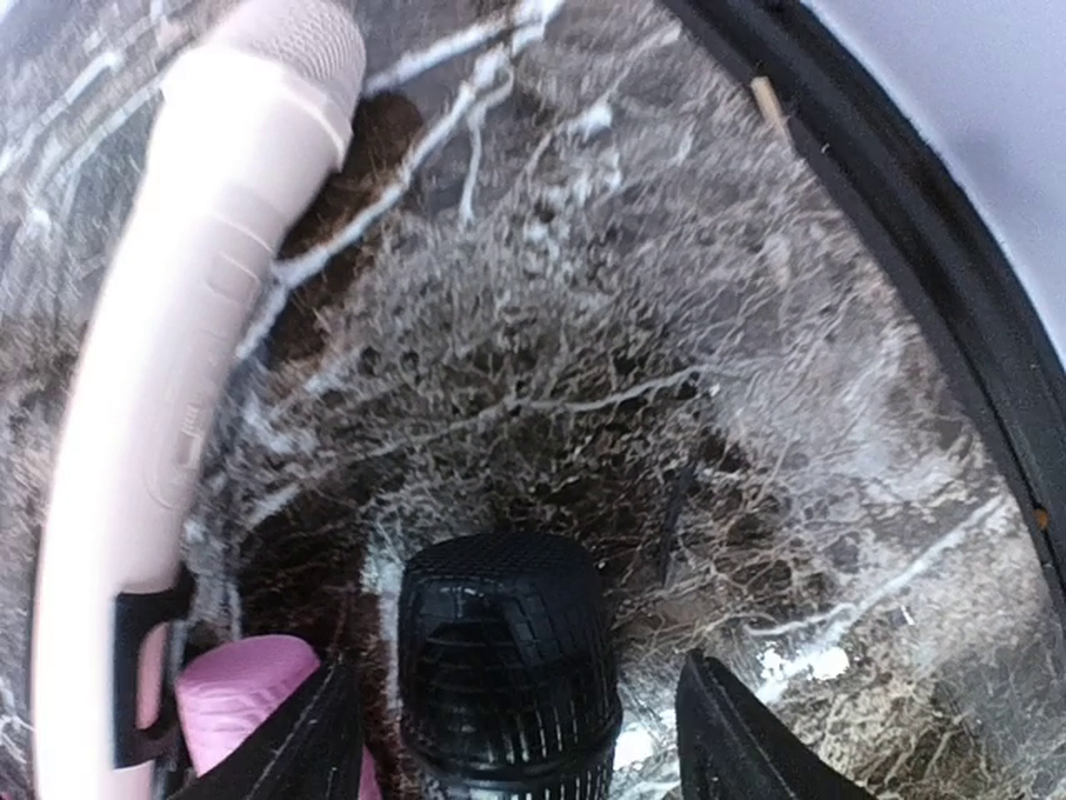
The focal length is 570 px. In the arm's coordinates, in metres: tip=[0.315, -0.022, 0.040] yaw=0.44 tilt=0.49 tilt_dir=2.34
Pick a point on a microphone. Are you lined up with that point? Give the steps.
Microphone: pixel (254, 124)
Spot straight below the gripper: (520, 691)
Gap right in the image: about -0.054 m
Gap up in the image: about 0.110 m
Image right, in the arm's axes = (cos(yaw), sin(yaw)) = (cos(0.44), sin(0.44)) = (0.905, 0.426)
Image up, in the arm's axes = (-sin(yaw), cos(yaw)) = (-0.426, 0.905)
Move = gap right * image right + gap up * image up = -0.054 * (0.905, 0.426) + 0.110 * (-0.426, 0.905) = (-0.096, 0.077) m
Target = tip + move = (0.315, -0.022) + (-0.096, 0.077) = (0.219, 0.055) m
Distance to move = sqrt((-0.096)^2 + 0.077^2) = 0.123 m
Lined up (within 0.02 m)? 0.123 >= 0.02, so no
